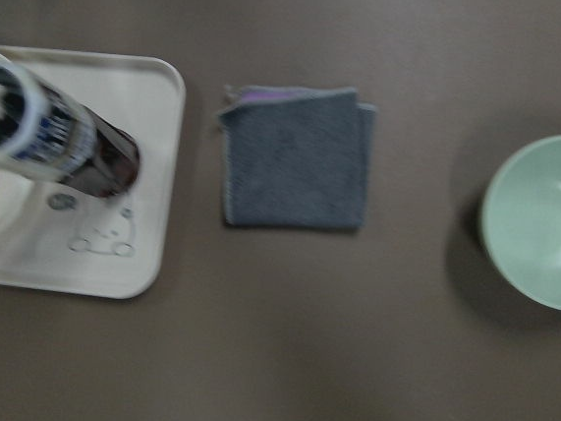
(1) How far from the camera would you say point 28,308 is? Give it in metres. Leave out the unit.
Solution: 0.411
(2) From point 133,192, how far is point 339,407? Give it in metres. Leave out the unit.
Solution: 0.262
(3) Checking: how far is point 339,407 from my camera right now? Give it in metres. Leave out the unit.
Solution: 0.392
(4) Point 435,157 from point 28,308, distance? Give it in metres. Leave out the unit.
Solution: 0.391
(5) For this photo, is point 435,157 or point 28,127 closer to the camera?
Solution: point 28,127
